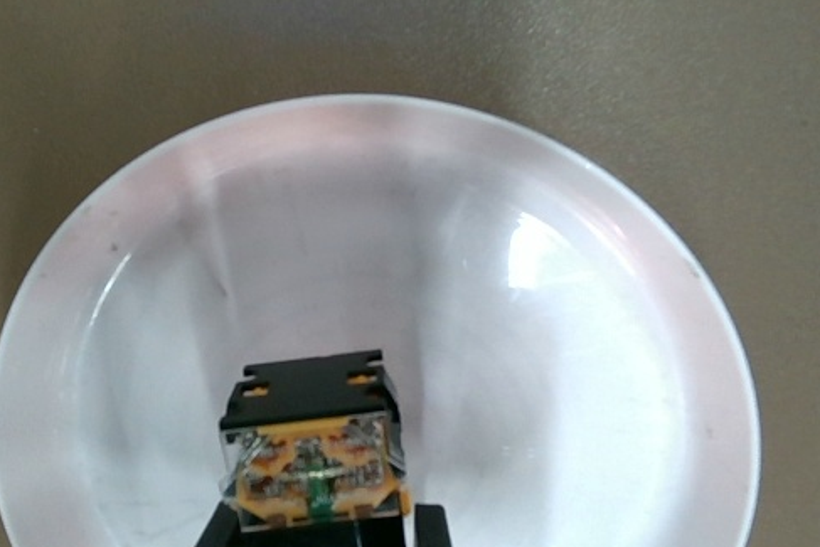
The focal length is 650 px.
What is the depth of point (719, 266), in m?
0.157
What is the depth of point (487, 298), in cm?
15.9
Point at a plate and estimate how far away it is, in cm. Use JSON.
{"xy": [559, 340], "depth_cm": 16.0}
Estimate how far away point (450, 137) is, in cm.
14.0
